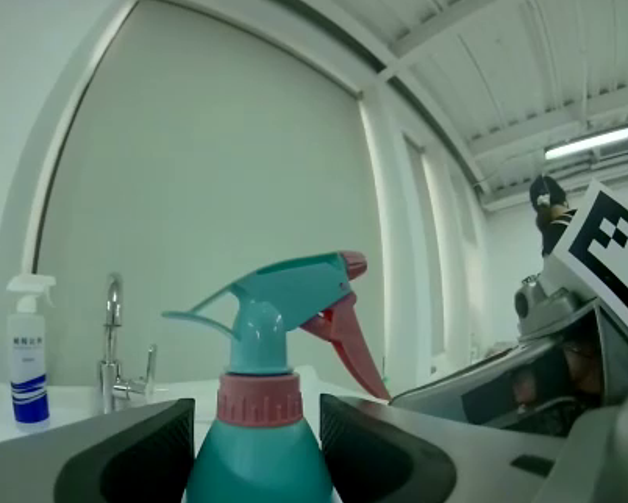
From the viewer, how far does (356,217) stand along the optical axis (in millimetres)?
1328

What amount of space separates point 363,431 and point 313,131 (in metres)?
1.363

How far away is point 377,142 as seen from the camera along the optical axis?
1.620 metres

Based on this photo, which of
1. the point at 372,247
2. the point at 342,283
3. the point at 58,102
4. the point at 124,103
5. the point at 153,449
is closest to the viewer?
the point at 153,449

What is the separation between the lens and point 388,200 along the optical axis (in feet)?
4.929

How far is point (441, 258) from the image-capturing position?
2176mm

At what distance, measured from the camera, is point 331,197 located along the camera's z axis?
3.979 ft

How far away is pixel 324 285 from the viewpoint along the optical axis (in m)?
0.110

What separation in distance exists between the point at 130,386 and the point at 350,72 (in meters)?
2.136

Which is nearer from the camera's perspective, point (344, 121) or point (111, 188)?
point (111, 188)

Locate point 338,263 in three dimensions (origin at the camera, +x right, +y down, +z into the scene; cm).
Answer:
(1.2, 0.6, 11.7)

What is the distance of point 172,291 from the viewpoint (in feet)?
1.953

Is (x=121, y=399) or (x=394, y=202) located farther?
(x=394, y=202)

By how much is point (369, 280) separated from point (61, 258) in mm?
1322

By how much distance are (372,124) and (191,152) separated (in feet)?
4.523

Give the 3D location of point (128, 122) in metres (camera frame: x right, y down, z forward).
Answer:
(-0.578, -0.461, 0.589)

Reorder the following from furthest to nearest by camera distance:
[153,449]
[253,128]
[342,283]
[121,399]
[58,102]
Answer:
[253,128] → [58,102] → [121,399] → [342,283] → [153,449]

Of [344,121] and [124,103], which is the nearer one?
[124,103]

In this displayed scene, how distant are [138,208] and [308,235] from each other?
0.675 m

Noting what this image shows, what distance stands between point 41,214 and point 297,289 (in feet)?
2.505

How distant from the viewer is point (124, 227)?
53.2 cm

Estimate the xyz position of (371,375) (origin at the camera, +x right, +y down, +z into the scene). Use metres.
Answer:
(0.031, 0.061, 0.112)

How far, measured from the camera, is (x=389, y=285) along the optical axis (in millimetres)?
1392
